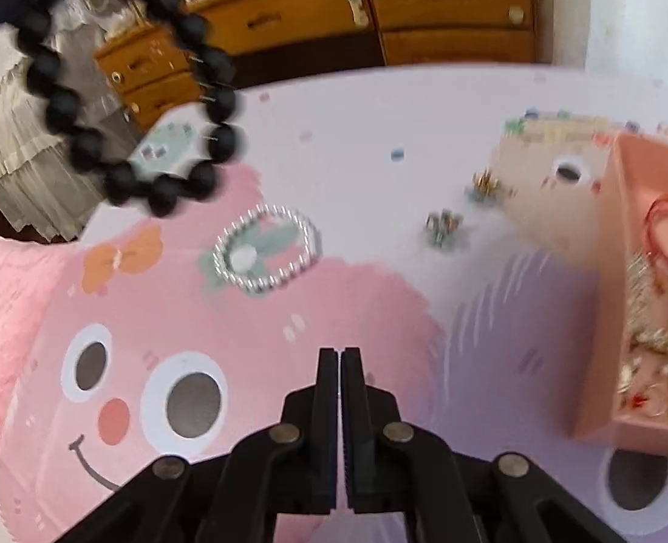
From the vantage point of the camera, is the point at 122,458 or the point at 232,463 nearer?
the point at 232,463

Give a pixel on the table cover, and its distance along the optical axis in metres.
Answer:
(366, 134), 0.292 metres

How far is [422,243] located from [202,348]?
151 mm

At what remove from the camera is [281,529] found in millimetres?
150

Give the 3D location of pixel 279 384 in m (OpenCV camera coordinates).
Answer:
(-0.030, 0.061, 0.195)

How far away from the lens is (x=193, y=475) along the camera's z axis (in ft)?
0.22

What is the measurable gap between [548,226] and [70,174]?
62.47 inches

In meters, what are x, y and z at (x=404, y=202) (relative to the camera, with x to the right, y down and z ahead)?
(0.047, -0.046, 0.242)

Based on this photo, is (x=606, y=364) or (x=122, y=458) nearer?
(x=606, y=364)

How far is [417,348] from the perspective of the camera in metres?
0.18

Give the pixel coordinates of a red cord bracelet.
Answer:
(665, 231)

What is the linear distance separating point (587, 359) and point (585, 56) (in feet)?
1.47

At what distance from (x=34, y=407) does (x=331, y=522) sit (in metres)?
0.28

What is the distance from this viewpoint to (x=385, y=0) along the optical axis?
602 millimetres

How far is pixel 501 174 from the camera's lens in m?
0.23

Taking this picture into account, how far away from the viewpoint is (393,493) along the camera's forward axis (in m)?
0.07

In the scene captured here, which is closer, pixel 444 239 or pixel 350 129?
pixel 444 239

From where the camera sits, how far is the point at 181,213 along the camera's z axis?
0.30 metres

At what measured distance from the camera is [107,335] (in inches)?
9.89
